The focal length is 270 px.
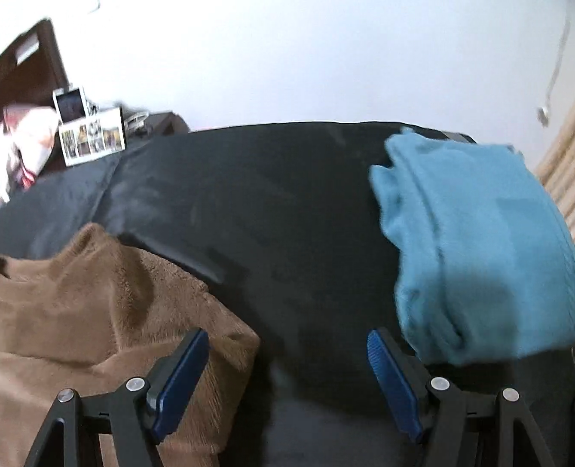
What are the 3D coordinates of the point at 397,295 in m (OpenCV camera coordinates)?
(0.088, 0.048, 0.194)

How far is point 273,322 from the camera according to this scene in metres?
0.185

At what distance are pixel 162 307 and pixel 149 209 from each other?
0.442ft

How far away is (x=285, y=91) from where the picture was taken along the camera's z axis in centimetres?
74.2

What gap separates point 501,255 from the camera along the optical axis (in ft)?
0.520

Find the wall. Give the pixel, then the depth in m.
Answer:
(284, 44), 0.621 m

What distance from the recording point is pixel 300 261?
0.220 meters

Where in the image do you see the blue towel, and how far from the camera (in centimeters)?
(481,254), 16.5 centimeters

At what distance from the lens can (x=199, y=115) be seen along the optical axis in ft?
2.714

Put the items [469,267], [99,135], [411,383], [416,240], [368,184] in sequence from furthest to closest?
[99,135] → [368,184] → [416,240] → [469,267] → [411,383]

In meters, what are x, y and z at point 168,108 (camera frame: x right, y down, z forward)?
(-0.423, -0.458, 0.804)

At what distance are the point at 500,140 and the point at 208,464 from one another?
1.125m

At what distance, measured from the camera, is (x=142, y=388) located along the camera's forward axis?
6.7 centimetres

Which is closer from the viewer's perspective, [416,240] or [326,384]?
[326,384]

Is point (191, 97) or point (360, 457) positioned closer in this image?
point (360, 457)

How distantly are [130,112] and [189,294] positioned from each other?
0.974 metres

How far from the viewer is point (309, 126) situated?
1.188 ft

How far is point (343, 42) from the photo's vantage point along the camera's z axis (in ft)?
1.946

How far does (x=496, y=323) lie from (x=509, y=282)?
3.6 centimetres
